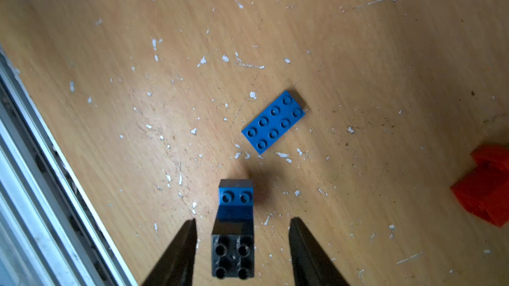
i wonder if the loose blue brick at (273, 121) is wider than 2 cm
[1] No
[2] Yes
Answer:
2
Calculate the distance from the loose blue brick at (273, 121) to the black brick at (233, 252).
[1] 6.6 cm
[2] 20.6 cm
[3] 11.7 cm
[4] 36.4 cm
Answer:
3
camera to the black brick at (233, 252) distance pls
[1] 14.4 cm
[2] 21.2 cm
Answer:
1
